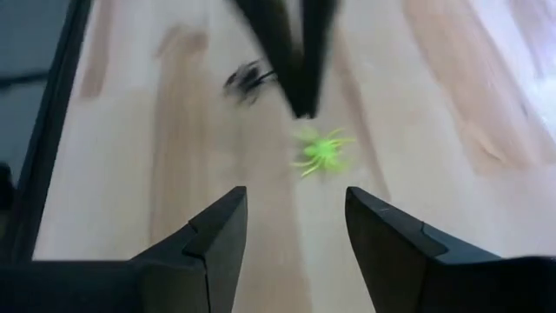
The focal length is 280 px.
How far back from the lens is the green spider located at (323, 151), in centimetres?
15.3cm.

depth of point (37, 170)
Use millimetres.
167mm.

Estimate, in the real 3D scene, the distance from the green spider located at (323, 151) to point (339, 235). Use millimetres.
44mm.

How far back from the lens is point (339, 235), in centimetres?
13.4cm.

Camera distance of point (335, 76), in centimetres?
17.3cm.

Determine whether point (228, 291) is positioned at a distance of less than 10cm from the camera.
Yep.

